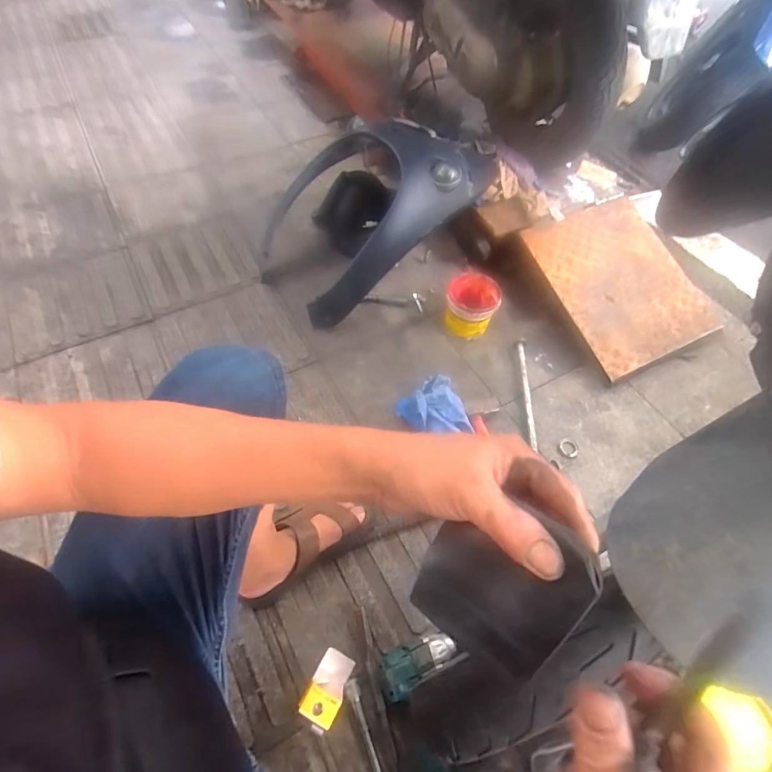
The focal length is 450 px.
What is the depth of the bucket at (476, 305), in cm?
107.5
